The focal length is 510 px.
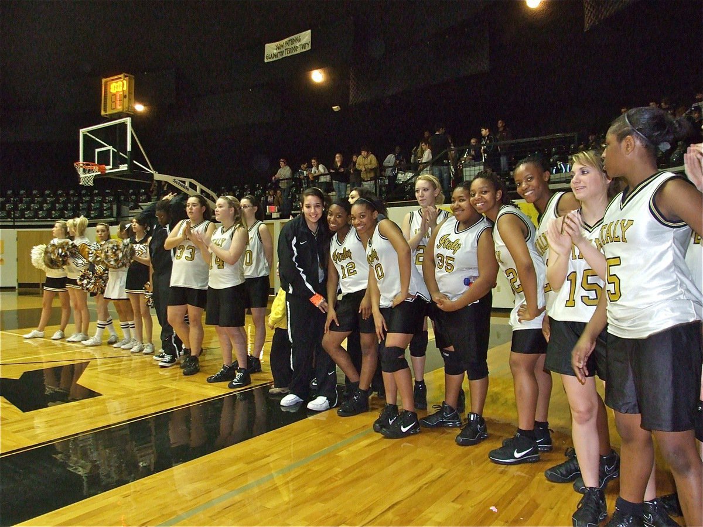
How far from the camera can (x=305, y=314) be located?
4.22m

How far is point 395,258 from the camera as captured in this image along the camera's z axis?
356 centimetres

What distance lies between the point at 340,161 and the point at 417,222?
920cm

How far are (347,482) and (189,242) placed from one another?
135 inches

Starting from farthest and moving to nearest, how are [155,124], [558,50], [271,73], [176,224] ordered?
1. [155,124]
2. [271,73]
3. [558,50]
4. [176,224]

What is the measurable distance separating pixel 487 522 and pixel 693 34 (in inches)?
435

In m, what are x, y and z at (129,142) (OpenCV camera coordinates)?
(-5.20, -2.83, 11.97)

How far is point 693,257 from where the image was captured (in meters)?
2.18

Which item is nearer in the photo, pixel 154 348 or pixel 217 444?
pixel 217 444

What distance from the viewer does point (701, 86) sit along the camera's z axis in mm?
10156

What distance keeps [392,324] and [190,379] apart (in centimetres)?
256

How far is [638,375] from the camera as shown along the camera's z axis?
1861mm

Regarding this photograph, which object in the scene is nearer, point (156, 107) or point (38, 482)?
point (38, 482)

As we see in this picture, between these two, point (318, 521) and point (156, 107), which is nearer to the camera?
point (318, 521)

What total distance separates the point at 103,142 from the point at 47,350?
25.9 feet

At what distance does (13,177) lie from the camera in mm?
19422

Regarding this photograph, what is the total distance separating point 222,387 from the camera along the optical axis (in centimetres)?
471

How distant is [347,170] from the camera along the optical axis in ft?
42.3

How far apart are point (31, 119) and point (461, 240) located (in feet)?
63.8

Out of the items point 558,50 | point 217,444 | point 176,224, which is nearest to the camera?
point 217,444

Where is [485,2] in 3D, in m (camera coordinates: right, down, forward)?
(2.49, -4.85, 9.50)

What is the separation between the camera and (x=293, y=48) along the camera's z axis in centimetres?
1273

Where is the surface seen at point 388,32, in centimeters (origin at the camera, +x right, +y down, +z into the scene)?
(81, -513, 1138)
